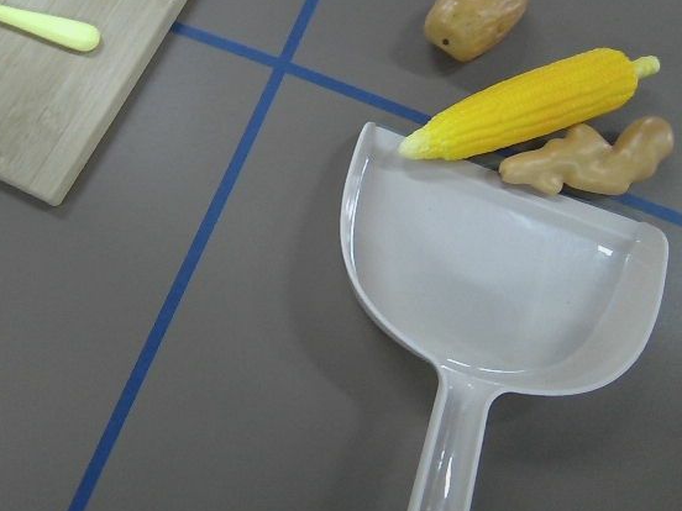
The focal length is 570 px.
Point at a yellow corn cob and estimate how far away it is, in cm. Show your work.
Position in the image: (543, 100)
Endpoints: (399, 150), (657, 61)
Size in pixels = √((657 − 399)² + (150 − 61)²) = 273 px
Actual size ≈ 21.2 cm
Depth = focal length × actual size ÷ size in pixels = 570 × 21.2 ÷ 273 = 44.3 cm
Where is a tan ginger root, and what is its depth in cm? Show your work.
Position in the image: (581, 161)
Endpoints: (583, 123), (590, 190)
Size in pixels = √((590 − 583)² + (190 − 123)²) = 67 px
Actual size ≈ 4.9 cm
Depth = focal length × actual size ÷ size in pixels = 570 × 4.9 ÷ 67 = 41.7 cm
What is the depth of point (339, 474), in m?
0.39
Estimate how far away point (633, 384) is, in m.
0.41
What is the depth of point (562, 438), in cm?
39.7
